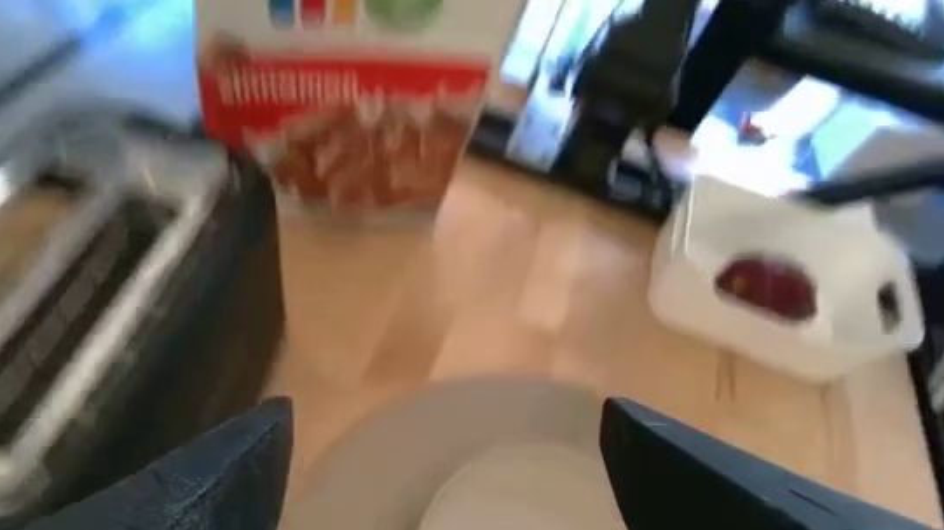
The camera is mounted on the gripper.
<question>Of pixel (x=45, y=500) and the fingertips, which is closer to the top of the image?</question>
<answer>The fingertips.</answer>
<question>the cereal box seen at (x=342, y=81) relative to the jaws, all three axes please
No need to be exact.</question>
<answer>2 inches left / 3 inches up / 13 inches forward.</answer>
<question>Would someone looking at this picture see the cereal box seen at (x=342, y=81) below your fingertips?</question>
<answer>No.</answer>
